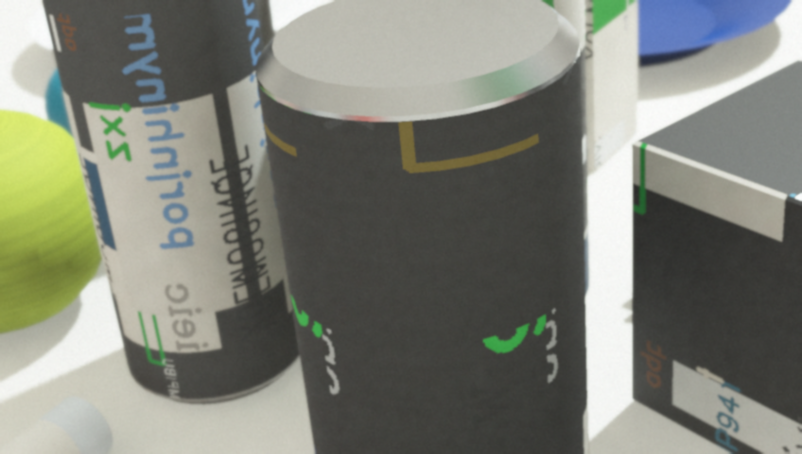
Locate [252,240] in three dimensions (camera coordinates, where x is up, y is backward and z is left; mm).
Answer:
(-4, -336, 39)

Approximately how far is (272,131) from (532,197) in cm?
5.3

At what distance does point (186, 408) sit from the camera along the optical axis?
357 mm

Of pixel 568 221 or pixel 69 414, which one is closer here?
pixel 568 221

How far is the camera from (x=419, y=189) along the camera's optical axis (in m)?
0.237

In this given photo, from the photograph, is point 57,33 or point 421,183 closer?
point 421,183

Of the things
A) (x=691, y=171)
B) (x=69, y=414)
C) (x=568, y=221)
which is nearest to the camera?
(x=568, y=221)

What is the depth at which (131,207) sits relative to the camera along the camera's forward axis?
324 millimetres

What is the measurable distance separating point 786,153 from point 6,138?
0.724 ft

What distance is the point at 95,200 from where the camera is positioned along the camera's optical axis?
1.089 feet

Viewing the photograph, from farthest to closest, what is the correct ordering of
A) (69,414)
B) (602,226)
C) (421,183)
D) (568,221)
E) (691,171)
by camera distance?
1. (602,226)
2. (69,414)
3. (691,171)
4. (568,221)
5. (421,183)

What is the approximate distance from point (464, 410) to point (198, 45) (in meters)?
0.111

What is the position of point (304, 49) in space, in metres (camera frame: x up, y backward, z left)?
(0.035, -0.252, 0.019)

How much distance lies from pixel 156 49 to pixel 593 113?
0.193 meters

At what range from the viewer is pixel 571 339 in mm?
272

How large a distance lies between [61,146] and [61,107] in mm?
107

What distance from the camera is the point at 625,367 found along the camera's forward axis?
355 mm

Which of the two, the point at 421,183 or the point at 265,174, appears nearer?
the point at 421,183

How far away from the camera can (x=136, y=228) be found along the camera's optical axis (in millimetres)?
327

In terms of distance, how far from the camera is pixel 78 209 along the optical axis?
0.378 metres

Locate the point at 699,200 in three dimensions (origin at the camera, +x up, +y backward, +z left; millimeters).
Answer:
(6, -293, -69)

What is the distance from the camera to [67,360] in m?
0.383

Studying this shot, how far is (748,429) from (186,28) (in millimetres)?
167
